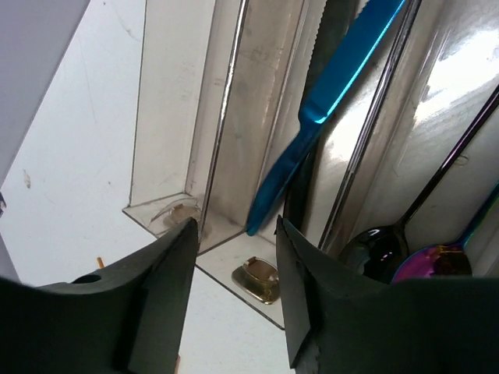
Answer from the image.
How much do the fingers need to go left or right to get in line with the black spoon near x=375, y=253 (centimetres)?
right by 8.2
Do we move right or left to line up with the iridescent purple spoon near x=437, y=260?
right
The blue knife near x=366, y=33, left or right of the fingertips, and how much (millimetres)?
right by 70
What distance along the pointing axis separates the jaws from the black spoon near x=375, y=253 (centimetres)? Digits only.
0.6
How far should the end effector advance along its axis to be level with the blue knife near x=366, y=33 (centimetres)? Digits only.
9.0
